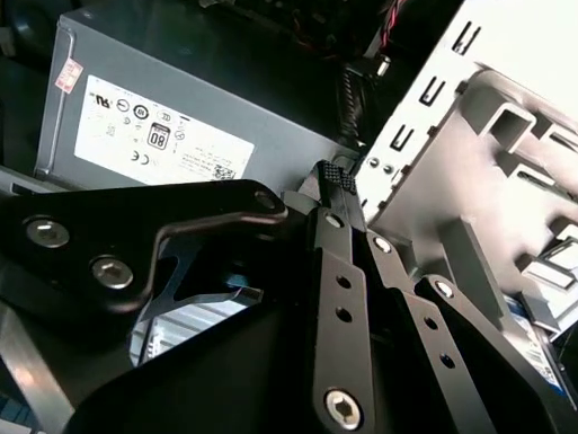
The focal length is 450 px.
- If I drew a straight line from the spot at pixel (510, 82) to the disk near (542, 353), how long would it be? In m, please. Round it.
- 0.23 m
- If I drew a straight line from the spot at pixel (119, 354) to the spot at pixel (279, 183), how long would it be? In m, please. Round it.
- 0.15 m
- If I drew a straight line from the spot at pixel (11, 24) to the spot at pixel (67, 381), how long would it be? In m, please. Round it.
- 0.35 m
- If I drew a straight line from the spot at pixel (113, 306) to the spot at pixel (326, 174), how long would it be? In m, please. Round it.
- 0.10 m
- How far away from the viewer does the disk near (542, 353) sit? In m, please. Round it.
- 0.38 m
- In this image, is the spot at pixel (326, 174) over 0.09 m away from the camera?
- yes
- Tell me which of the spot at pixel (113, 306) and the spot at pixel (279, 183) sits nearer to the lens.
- the spot at pixel (113, 306)
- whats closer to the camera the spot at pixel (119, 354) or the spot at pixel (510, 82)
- the spot at pixel (119, 354)
